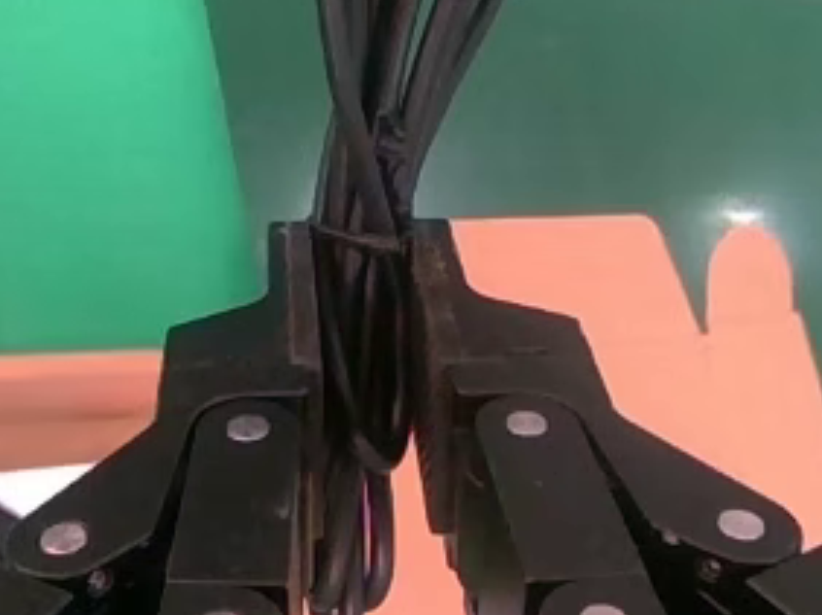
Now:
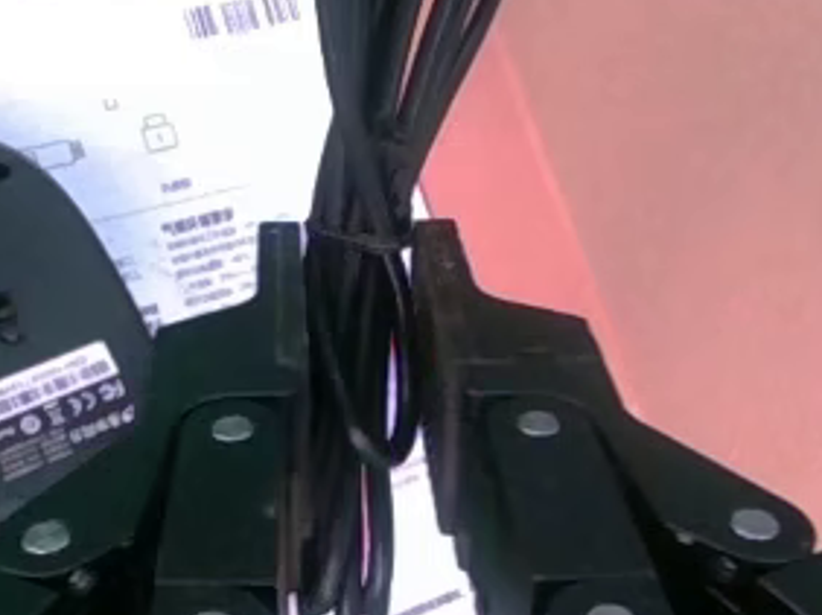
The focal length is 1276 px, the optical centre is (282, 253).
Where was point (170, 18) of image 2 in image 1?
hidden
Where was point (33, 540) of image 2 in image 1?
on the gripper
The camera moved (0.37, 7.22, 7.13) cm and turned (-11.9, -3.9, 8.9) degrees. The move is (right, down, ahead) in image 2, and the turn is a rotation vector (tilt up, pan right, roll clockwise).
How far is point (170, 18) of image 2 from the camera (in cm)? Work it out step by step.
Same point in image 1: hidden, so can't triangulate
Estimated depth: about 33.5 cm
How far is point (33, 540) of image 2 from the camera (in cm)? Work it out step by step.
Same point in image 1: it moves with the camera, so can't triangulate
Estimated depth: about 9.9 cm
